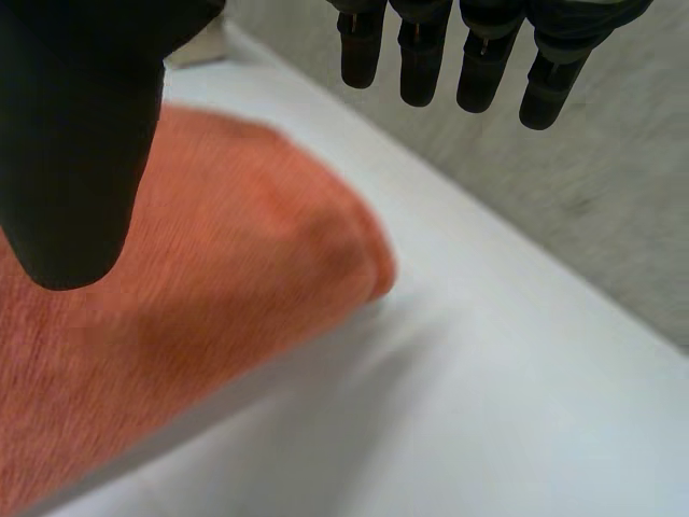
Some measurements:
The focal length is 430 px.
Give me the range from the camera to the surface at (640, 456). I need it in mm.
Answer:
The surface at (640, 456) sits about 301 mm away.
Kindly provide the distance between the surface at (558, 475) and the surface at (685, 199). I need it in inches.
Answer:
About 15.3 in, straight-line.
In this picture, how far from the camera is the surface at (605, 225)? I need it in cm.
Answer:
Estimated at 52.2 cm.
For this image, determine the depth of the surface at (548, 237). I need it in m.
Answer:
Depth: 0.563 m.
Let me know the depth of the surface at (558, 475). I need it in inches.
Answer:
Roughly 9.9 in from the viewpoint.
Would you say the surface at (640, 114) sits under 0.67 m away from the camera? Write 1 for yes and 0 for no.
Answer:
1
